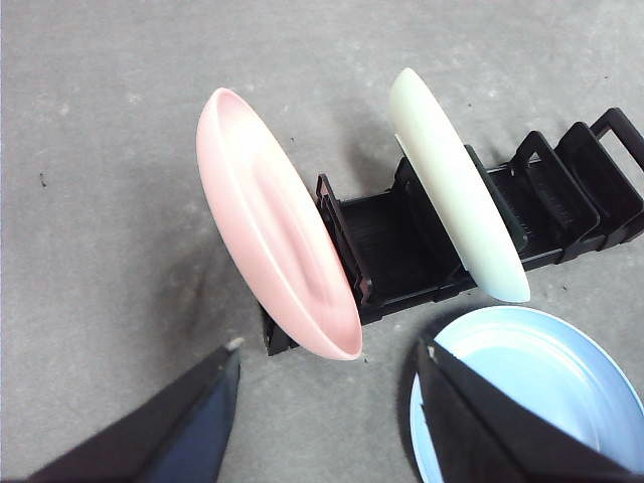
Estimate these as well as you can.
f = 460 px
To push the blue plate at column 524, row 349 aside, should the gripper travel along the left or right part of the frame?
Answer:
Right.
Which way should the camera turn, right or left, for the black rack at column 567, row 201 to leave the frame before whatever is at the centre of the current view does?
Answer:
Left.
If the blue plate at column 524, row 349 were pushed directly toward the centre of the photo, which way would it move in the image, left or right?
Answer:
Left.
